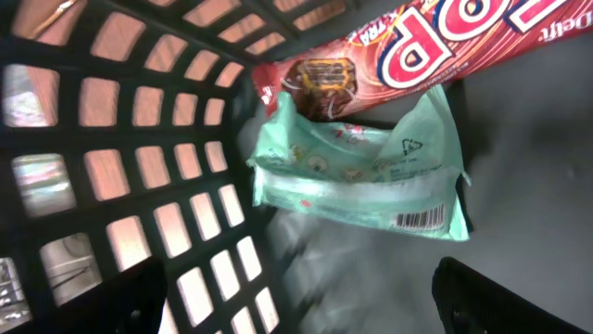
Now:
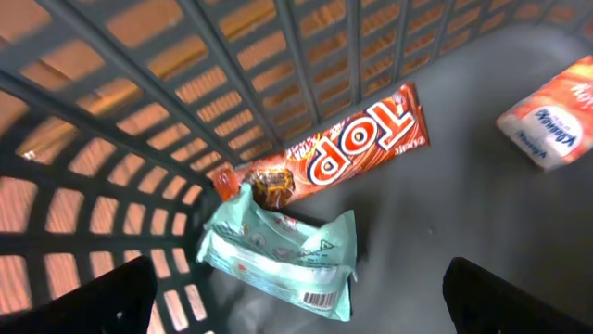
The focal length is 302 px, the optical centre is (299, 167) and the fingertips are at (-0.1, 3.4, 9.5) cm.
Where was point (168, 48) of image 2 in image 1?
out of view
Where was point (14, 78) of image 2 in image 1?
out of view
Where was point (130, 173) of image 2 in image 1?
[126, 42]
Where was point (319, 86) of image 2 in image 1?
out of view
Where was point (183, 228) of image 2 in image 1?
[221, 118]
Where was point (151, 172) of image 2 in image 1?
[161, 42]
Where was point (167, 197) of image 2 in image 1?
[193, 78]
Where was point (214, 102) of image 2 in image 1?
out of view
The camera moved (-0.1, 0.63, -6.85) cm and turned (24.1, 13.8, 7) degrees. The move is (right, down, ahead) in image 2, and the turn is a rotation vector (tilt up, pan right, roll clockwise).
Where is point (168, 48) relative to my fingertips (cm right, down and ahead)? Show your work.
Same point in image 1: out of view, so can't triangulate
Depth ≈ 13.1 cm
Right of the camera = (x - centre x) · depth / focal length = (168 - 299) · 13.1 / 302 = -5.7 cm
Down from the camera = (y - centre y) · depth / focal length = (48 - 167) · 13.1 / 302 = -5.2 cm
From the fingertips = (right, down, depth) - fingertips = (-5.7, -5.2, 13.1) - (-0.1, 3.4, 9.5) = (-5.6, -8.6, 3.6) cm
Would the fingertips close on that exact spot? no
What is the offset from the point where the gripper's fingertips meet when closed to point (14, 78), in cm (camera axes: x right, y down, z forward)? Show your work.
Same point in image 1: out of view, so can't triangulate
Depth ≈ 11.1 cm
Right of the camera = (x - centre x) · depth / focal length = (14 - 299) · 11.1 / 302 = -10.5 cm
Down from the camera = (y - centre y) · depth / focal length = (78 - 167) · 11.1 / 302 = -3.3 cm
From the fingertips = (right, down, depth) - fingertips = (-10.5, -3.3, 11.1) - (-0.1, 3.4, 9.5) = (-10.4, -6.7, 1.6) cm
Would the fingertips close on that exact spot? no
